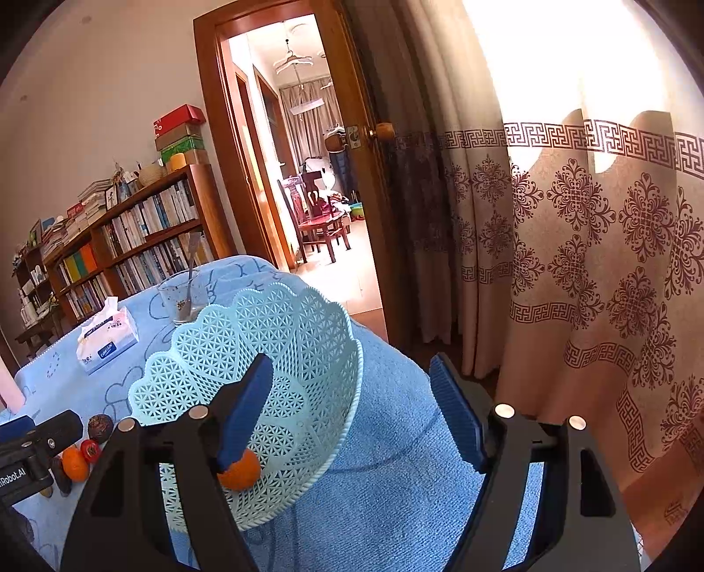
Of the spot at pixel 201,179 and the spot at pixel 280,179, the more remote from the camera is the spot at pixel 280,179.
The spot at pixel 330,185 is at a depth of 113.9 in.
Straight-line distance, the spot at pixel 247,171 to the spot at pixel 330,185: 69.4 in.
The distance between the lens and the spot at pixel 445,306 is 41.5 in.
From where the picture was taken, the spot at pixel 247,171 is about 49.2 in away.
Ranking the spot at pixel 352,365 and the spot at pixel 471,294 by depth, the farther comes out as the spot at pixel 471,294.
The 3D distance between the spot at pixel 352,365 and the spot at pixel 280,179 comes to 110.8 in.
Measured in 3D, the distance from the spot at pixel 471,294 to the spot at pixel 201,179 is 48.2 in.
